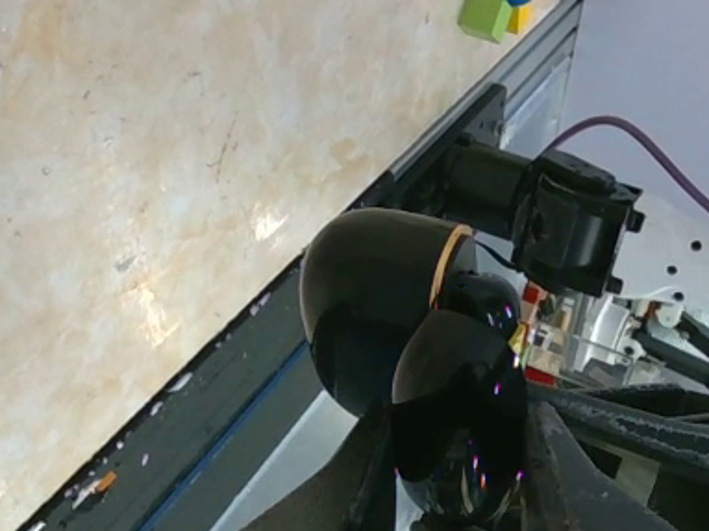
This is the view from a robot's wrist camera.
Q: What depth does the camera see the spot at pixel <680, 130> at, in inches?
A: 31.8 inches
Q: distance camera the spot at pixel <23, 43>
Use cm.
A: 25.6 centimetres
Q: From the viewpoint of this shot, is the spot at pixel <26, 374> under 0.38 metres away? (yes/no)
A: Yes
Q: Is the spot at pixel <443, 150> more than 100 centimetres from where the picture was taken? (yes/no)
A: No
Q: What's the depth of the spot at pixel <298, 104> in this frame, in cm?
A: 40.2 centimetres
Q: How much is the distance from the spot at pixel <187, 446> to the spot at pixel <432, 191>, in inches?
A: 10.0 inches
